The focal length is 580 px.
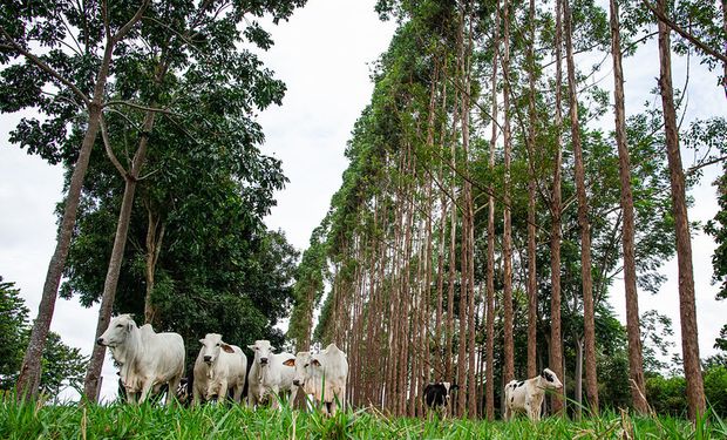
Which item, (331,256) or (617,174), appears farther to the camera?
(331,256)

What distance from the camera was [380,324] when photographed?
115ft

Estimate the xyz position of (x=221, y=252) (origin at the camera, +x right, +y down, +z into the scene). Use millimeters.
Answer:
(-4653, 1072, 18906)

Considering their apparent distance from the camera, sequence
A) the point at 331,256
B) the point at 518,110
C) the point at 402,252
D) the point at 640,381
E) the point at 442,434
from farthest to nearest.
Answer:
the point at 331,256 → the point at 402,252 → the point at 518,110 → the point at 640,381 → the point at 442,434

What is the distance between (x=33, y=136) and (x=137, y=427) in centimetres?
1109

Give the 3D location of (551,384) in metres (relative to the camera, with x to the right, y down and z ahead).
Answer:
(3.80, 3.32, 11.70)

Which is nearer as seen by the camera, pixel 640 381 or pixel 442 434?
pixel 442 434

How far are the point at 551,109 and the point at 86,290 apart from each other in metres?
15.8

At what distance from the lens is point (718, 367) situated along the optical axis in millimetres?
22688

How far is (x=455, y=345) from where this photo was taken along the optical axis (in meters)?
34.0

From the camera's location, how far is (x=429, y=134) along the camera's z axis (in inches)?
952

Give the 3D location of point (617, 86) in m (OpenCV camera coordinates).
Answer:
(5.24, -2.76, 11.96)

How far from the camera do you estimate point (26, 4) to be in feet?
36.3

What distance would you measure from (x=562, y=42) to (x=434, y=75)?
31.1 ft

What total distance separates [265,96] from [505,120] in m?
8.31

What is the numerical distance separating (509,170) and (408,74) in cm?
1270

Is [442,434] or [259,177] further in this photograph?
[259,177]

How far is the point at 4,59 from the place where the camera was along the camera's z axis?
1135 centimetres

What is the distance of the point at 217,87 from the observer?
1212 cm

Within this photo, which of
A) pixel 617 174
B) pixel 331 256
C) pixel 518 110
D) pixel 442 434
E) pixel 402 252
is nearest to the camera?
pixel 442 434

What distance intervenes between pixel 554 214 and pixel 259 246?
12111 mm

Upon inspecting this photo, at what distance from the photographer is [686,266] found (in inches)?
334

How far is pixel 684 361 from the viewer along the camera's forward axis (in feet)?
27.2
